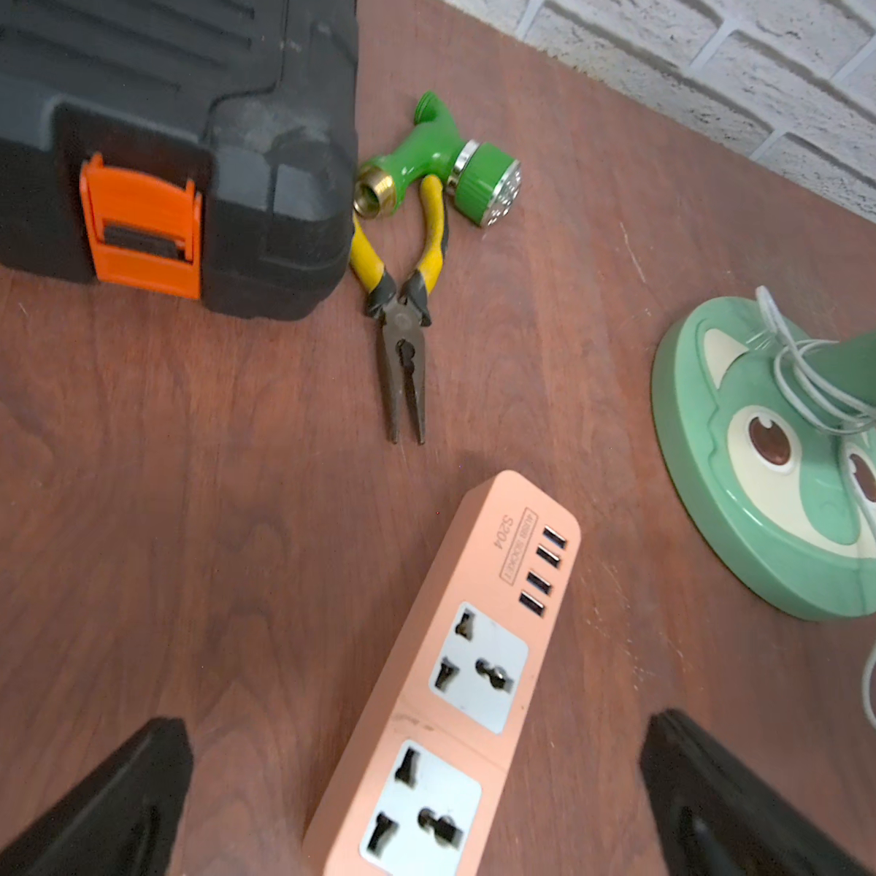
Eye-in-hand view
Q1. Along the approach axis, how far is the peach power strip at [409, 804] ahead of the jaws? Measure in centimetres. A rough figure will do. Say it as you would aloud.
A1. three centimetres

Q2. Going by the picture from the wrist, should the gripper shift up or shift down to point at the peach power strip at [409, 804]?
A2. down

